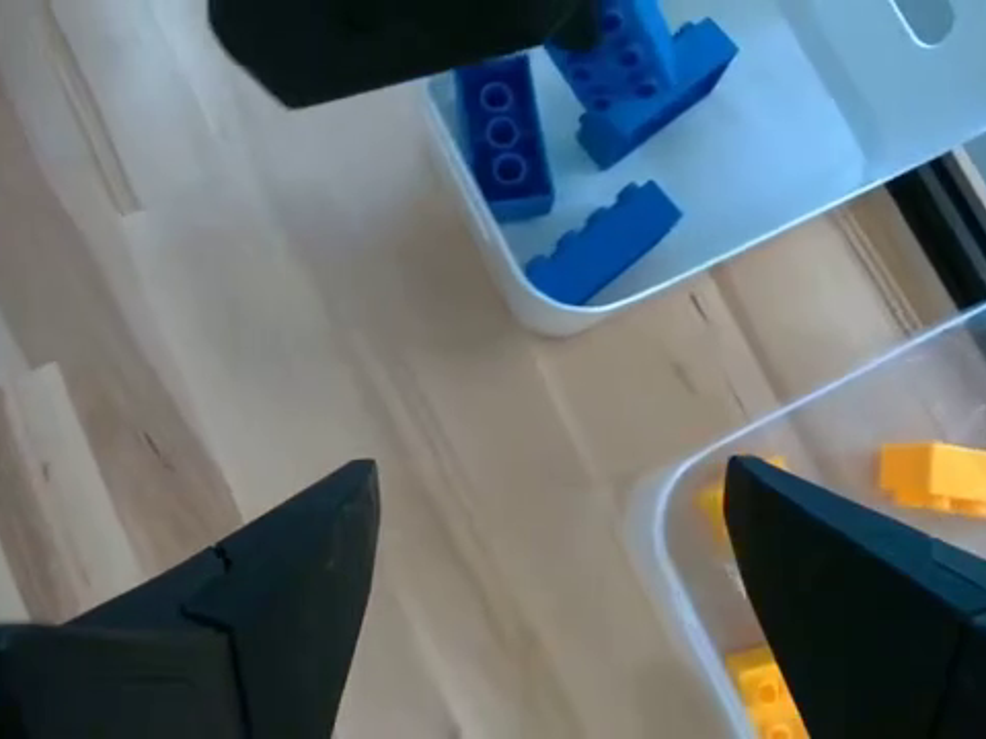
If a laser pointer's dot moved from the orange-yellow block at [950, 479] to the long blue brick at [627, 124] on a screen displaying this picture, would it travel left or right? left
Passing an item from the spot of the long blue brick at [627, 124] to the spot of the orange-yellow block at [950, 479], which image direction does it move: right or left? right
